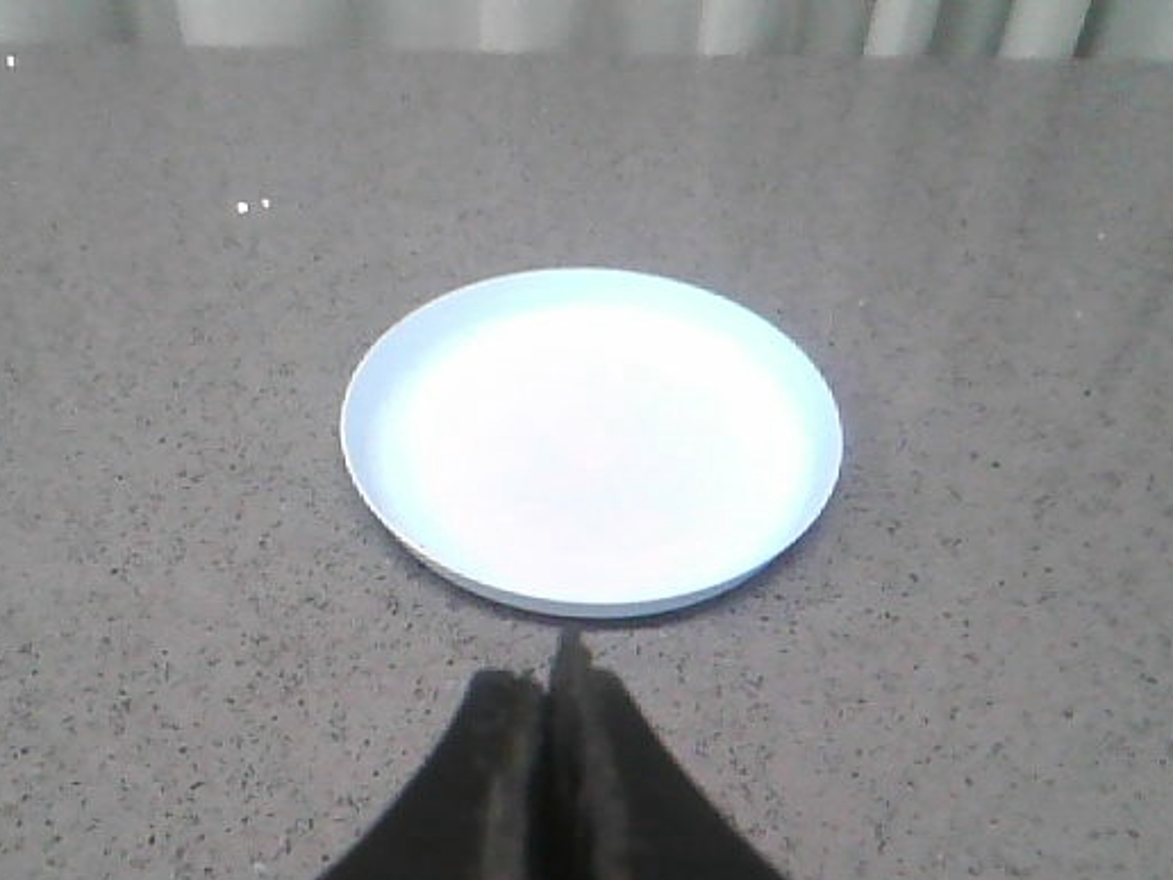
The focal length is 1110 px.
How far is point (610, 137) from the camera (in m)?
0.604
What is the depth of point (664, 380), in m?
0.460
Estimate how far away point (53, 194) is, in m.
0.551
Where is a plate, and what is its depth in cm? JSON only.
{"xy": [587, 442], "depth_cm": 43.3}
